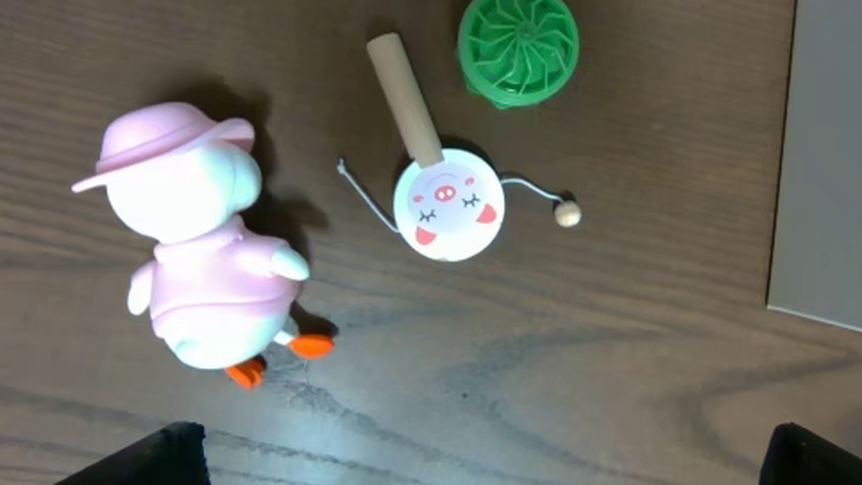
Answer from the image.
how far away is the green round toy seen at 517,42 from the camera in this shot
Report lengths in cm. 23.9 cm
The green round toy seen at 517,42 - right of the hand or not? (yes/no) yes
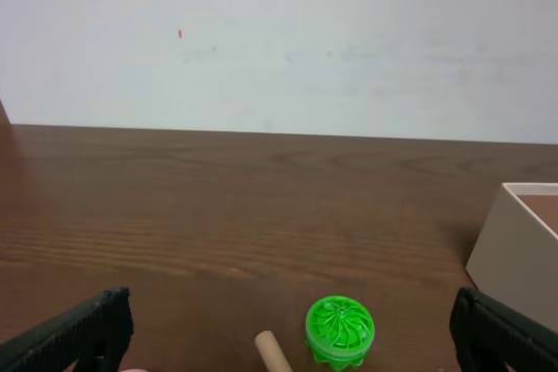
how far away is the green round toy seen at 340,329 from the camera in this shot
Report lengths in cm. 24.2 cm
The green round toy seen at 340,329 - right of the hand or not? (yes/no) yes
